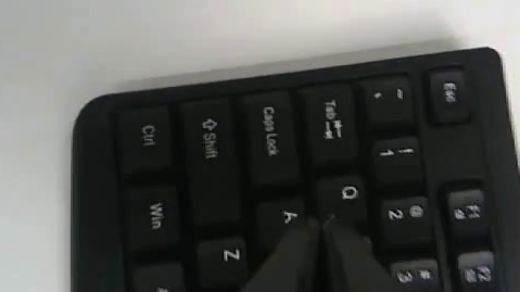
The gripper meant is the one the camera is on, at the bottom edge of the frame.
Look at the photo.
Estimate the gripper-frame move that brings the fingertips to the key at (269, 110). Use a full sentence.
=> The fingertips need to go 15 mm left, 21 mm up and 61 mm forward.
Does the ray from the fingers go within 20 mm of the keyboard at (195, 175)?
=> No
